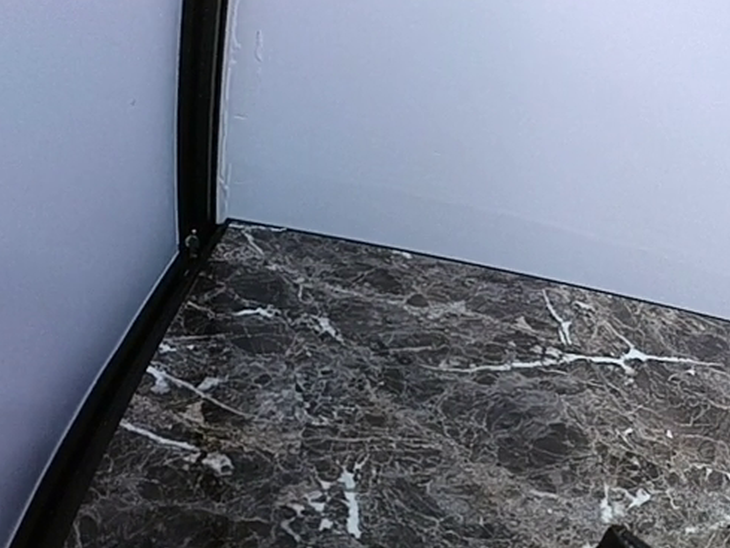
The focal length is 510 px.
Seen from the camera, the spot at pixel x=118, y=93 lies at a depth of 28.7 centimetres.
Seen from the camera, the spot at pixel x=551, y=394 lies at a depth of 32.7 centimetres.
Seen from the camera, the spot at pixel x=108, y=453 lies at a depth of 23.3 centimetres.
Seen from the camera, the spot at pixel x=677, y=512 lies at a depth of 25.2 centimetres.
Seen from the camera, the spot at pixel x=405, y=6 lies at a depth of 36.5 centimetres.
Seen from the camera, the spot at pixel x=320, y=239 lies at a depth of 43.8 centimetres.
